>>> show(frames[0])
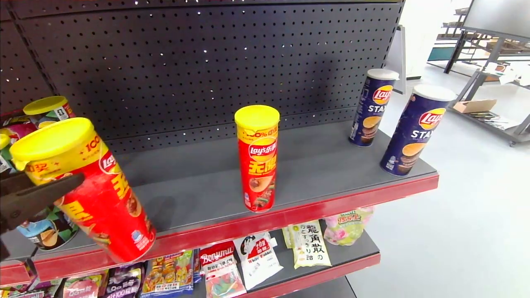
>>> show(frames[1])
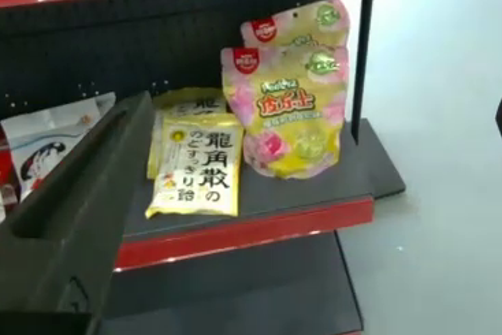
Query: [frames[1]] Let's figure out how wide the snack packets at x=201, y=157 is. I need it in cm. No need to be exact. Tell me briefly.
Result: Probably around 12 centimeters.
